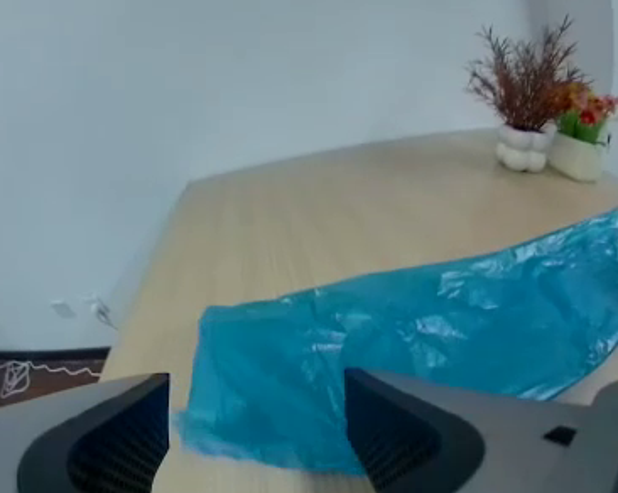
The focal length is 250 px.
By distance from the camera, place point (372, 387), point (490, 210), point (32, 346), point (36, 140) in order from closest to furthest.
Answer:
point (372, 387) → point (490, 210) → point (36, 140) → point (32, 346)

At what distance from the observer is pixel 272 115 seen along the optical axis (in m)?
0.615

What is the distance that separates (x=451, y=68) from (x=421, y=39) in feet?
0.425

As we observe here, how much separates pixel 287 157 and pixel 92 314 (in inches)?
38.88

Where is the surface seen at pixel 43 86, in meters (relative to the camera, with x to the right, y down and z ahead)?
(-0.678, -0.442, 0.380)

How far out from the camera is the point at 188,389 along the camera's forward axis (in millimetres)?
182

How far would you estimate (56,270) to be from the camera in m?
0.663

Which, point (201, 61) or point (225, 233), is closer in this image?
point (225, 233)

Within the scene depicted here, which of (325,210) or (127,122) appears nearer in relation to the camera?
(325,210)

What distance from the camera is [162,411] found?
0.068 meters

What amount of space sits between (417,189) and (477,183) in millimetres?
121

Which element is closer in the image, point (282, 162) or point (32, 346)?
point (282, 162)

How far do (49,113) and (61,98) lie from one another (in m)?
0.060

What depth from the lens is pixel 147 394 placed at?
2.36 inches

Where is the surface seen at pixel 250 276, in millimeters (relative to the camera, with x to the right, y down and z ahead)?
(-69, 36, 298)

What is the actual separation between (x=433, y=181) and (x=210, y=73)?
1.814ft

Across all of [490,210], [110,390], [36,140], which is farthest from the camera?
[36,140]

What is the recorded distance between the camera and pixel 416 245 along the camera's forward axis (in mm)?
314

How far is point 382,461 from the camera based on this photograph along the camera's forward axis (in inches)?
2.62

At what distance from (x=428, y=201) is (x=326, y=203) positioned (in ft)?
0.534

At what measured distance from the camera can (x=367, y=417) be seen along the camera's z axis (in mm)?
77

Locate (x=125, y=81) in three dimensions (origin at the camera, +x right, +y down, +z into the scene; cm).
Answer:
(-43.5, -42.0, 46.3)

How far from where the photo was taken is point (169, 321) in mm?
245
